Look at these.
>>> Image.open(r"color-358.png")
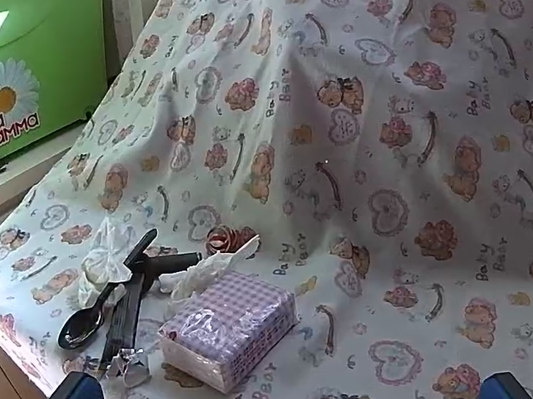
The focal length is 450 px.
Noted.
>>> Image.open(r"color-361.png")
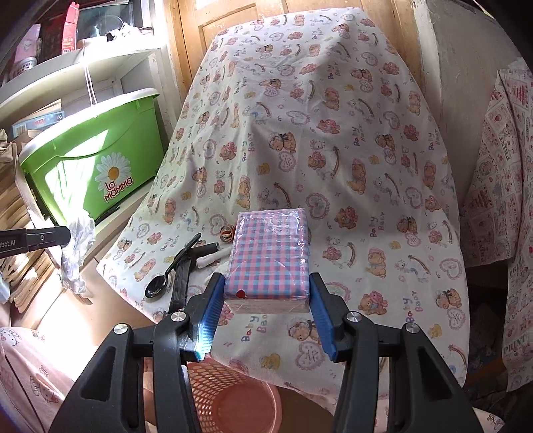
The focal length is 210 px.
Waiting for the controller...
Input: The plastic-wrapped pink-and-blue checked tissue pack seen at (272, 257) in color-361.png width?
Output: 47 millimeters
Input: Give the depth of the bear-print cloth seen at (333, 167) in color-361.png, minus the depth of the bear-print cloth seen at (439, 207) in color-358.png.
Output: -76 millimeters
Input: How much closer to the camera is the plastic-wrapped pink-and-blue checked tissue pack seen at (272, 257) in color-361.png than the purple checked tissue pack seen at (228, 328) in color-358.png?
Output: 131 millimeters
